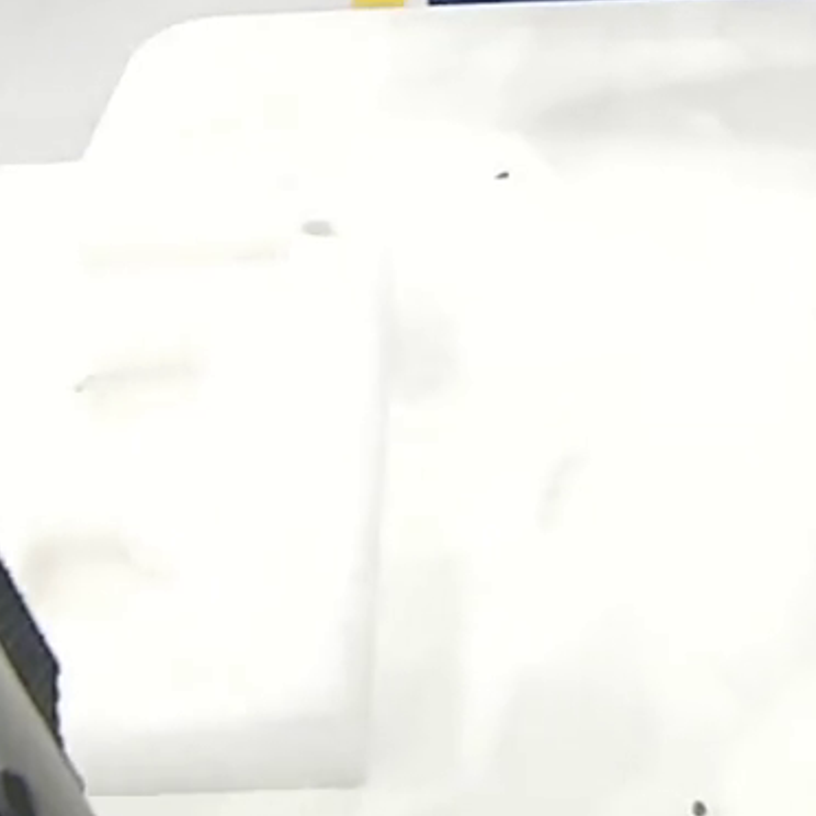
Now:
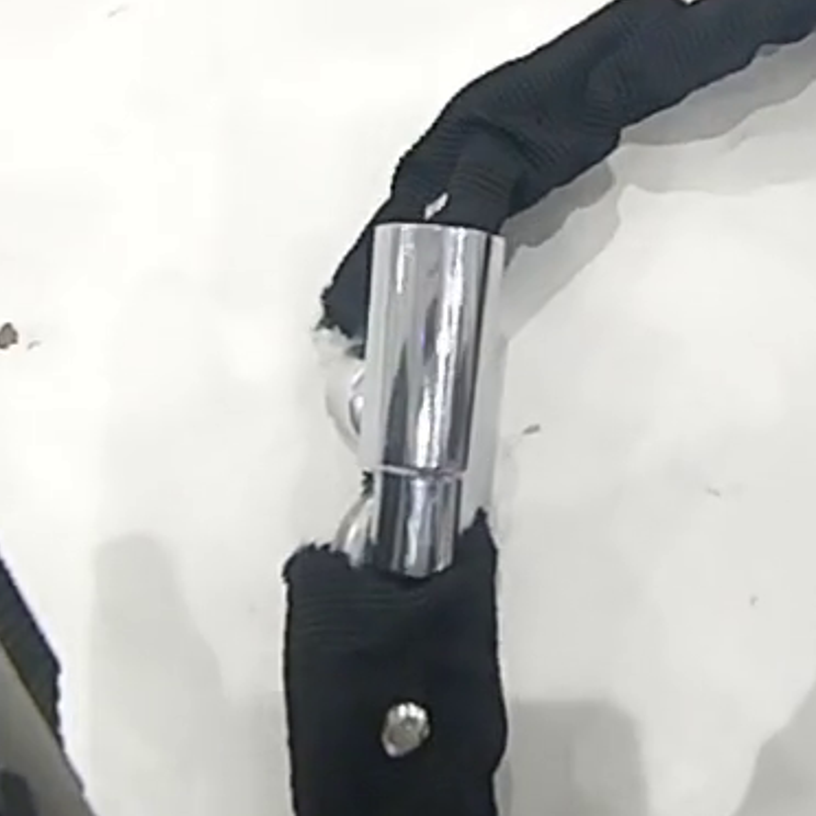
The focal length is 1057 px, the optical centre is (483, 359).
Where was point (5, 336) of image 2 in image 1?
[700, 810]
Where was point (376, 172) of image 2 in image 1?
out of view
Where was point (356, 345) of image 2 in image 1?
out of view
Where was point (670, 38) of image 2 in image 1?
out of view
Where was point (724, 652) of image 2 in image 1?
out of view
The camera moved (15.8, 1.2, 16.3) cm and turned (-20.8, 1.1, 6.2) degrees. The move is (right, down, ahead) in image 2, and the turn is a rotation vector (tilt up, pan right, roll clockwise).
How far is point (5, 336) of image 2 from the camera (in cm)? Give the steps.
Same point in image 1: (700, 810)
Lens distortion: small
Without the rotation = (700, 810) rotated by (20.8, -1.1, -6.2) degrees = (687, 379)
Shift in x = 687 - 5 = 682 px
Pixels from centre = 687 - 483 = 204 px
Depth = (focal length * move right - pixels from centre * move ahead) / shift = (1057 * 15.8 - 204 * 16.3) / 682 = (16700.6 - 3325.2) / 682 = 13375.4 / 682 = 19.6 cm
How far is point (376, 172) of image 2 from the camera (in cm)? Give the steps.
Same point in image 1: out of view, so can't triangulate
Depth ~ 19.9 cm
